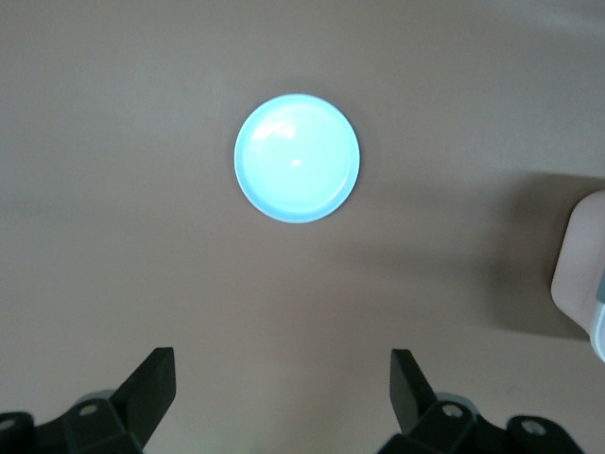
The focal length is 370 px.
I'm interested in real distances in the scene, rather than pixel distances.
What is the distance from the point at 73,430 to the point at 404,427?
102mm

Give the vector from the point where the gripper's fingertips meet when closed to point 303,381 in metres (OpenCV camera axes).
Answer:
(0.008, 0.201, 0.475)

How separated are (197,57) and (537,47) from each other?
0.483m

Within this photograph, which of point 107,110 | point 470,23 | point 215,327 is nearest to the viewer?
point 470,23

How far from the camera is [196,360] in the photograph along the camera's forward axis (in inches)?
25.28

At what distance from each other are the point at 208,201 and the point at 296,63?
0.808 ft

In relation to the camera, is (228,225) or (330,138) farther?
(228,225)

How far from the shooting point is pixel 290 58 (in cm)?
52.8

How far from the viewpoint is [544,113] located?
524 mm

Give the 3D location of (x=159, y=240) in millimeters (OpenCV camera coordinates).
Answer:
(-239, 16, 598)

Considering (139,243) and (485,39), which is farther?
(139,243)

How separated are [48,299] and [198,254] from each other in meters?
0.286

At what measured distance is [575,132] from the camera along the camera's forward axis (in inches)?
20.76

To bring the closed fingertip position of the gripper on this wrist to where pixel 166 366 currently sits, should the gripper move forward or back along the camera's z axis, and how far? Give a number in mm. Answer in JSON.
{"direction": "back", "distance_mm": 21}

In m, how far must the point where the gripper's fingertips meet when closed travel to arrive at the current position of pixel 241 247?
0.440

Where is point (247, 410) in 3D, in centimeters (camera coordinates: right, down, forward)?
(-10.5, 32.5, 65.8)

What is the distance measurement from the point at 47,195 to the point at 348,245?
19.49 inches

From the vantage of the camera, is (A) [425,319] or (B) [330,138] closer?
(B) [330,138]

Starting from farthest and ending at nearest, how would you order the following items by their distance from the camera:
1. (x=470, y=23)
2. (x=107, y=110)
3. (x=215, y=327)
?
(x=215, y=327), (x=107, y=110), (x=470, y=23)

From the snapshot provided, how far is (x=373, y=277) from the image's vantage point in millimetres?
591

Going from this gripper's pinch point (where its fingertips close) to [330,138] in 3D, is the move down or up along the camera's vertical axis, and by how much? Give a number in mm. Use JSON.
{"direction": "up", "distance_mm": 198}

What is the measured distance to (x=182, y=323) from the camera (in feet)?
2.060

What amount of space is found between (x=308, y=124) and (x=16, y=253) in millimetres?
539

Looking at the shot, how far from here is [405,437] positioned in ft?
0.286

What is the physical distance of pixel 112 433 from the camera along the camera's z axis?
9.0 cm

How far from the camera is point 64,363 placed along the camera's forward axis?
0.658 meters

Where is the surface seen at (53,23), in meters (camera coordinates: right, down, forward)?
(-0.371, -0.306, 0.535)
